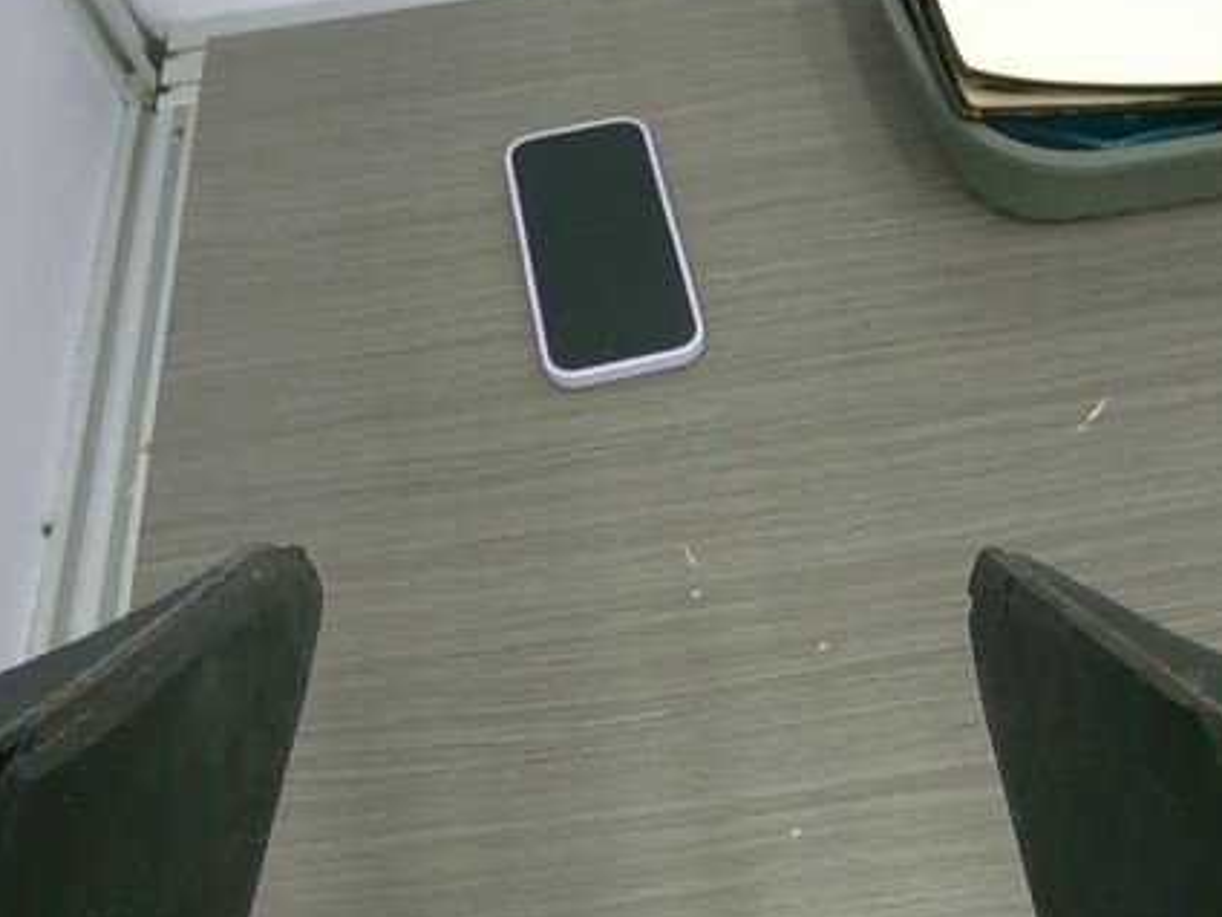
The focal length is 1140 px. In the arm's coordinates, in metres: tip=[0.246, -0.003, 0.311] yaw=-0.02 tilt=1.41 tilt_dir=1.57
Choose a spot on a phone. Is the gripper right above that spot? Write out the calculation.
Phone: pixel (615, 301)
Where the gripper would land: (727, 901)
Error right in the picture ~ -0.043 m
Error up in the picture ~ 0.262 m
Picture right, in the arm's axes = (cos(yaw), sin(yaw)) = (cos(-0.02), sin(-0.02)) = (1.000, -0.020)
Picture up, in the arm's axes = (-sin(yaw), cos(yaw)) = (0.020, 1.000)
Move = error right * picture right + error up * picture up = -0.043 * (1.000, -0.020) + 0.262 * (0.020, 1.000) = (-0.038, 0.263) m
New position = tip + move = (0.246, -0.003) + (-0.038, 0.263) = (0.208, 0.260) m
Length of the move = sqrt((-0.038)**2 + 0.263**2) = 0.266 m
Lined up (within 0.02 m)? 0.266 >= 0.02, so no
